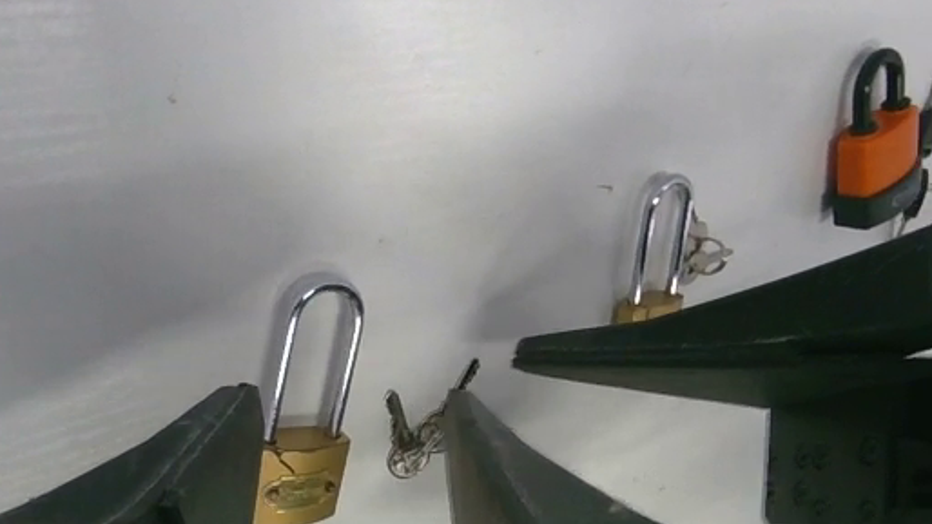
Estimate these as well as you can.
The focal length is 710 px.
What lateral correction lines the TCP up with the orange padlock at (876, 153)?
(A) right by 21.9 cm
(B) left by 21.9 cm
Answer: (A)
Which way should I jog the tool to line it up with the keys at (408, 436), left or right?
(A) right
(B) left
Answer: (A)
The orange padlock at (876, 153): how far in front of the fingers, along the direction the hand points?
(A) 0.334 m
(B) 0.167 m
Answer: (B)
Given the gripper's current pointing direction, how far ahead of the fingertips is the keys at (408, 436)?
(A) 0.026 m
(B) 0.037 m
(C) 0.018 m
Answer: (B)
